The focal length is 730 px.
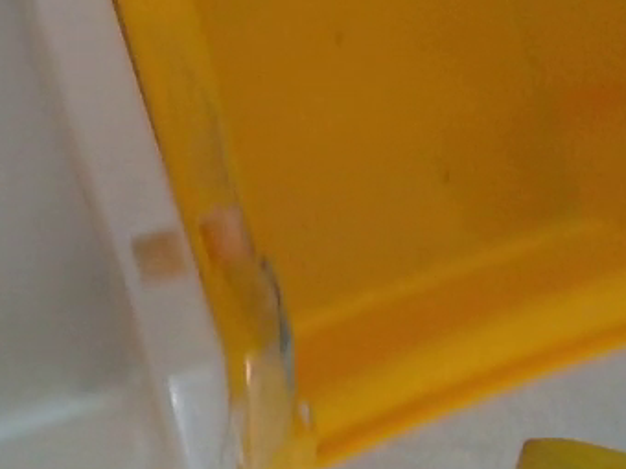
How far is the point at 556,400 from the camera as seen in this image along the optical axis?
20.6 centimetres

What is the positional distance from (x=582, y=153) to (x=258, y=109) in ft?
0.280

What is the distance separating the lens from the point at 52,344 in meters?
0.166

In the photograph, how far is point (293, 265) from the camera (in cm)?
18.3

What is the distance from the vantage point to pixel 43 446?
14.5 cm

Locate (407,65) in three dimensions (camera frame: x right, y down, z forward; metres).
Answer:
(0.024, -0.044, 0.193)

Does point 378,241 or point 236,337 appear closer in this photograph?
point 236,337

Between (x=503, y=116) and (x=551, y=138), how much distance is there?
1.5cm

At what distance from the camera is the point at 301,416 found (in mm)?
131

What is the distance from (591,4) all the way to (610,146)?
35 mm

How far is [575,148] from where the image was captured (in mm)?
200

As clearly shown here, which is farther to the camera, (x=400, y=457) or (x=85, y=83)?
(x=400, y=457)

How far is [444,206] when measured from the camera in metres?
0.195

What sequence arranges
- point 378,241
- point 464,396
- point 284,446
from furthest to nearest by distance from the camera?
point 378,241 > point 464,396 > point 284,446

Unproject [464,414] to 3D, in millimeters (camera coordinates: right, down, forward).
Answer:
(39, 47, 197)

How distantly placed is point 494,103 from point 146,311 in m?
0.129

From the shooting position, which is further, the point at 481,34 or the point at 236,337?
the point at 481,34

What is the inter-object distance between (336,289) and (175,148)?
91mm

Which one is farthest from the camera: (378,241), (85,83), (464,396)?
(378,241)

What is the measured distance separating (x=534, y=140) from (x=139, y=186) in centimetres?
13.2

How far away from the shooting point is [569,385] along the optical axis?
8.13 inches

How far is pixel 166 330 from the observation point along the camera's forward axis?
10.4 cm

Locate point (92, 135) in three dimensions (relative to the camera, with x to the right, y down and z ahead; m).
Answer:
(-0.032, -0.014, 0.101)
